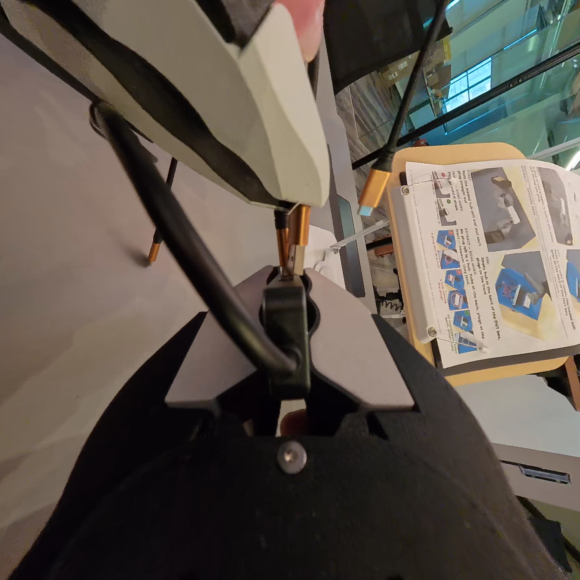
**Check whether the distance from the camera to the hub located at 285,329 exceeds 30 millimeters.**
yep

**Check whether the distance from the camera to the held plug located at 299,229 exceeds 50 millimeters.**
yep

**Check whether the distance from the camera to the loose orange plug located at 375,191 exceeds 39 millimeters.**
yep

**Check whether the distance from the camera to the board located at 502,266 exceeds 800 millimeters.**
nope

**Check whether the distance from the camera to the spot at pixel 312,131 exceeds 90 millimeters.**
nope

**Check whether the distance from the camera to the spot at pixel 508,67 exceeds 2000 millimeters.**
yep

